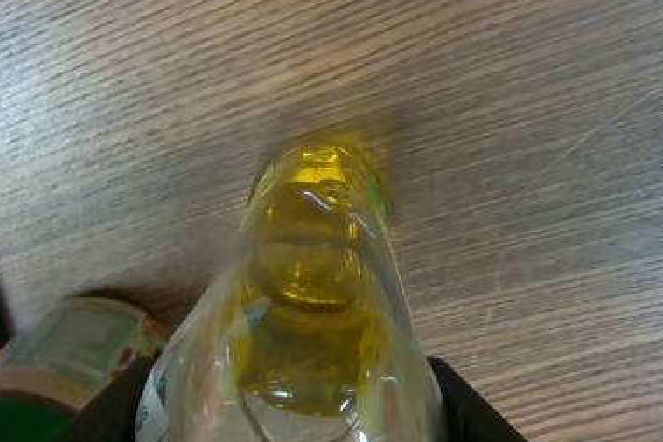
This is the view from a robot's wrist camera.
[request] Is the green-lidded jar less than 20 centimetres from where the fingers end?
A. Yes
B. No
[reply] A
